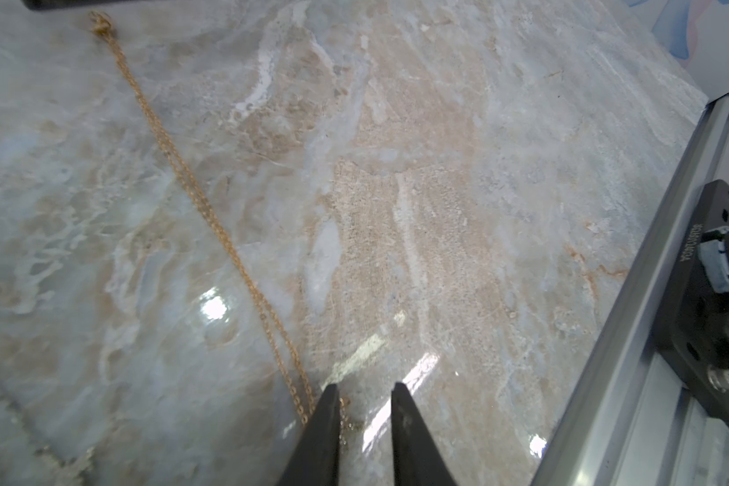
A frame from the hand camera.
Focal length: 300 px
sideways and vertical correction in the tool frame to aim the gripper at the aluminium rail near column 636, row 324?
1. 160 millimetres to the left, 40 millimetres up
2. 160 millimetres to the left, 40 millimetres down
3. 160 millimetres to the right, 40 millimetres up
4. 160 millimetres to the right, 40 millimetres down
4.
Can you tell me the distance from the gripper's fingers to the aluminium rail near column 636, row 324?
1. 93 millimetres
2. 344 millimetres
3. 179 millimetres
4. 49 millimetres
3.
